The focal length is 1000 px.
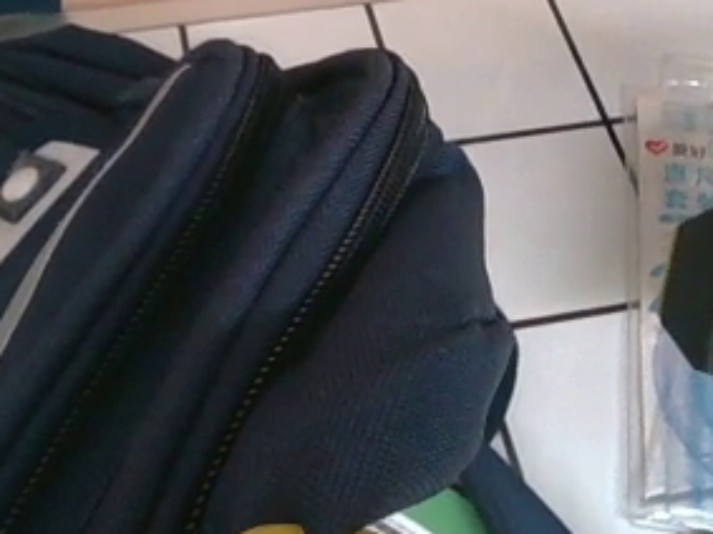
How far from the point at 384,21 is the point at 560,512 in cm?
26.7

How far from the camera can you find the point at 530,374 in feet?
1.405

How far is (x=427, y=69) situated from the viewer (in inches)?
20.07

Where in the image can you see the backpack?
(79,361)

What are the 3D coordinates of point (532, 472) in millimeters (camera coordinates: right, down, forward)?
(70, 81, 407)

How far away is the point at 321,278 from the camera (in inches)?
4.65

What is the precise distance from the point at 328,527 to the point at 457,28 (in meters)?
0.465

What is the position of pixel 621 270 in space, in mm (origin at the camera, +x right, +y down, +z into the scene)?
(119, 1, 457)

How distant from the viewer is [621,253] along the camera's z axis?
46.2 cm

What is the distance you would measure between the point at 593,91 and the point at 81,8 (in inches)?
10.83

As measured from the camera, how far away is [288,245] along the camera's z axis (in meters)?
0.119

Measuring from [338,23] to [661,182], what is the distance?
0.182 metres

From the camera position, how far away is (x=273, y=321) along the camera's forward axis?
0.116 metres

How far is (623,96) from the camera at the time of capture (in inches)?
20.12

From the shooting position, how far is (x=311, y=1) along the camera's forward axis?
529 mm
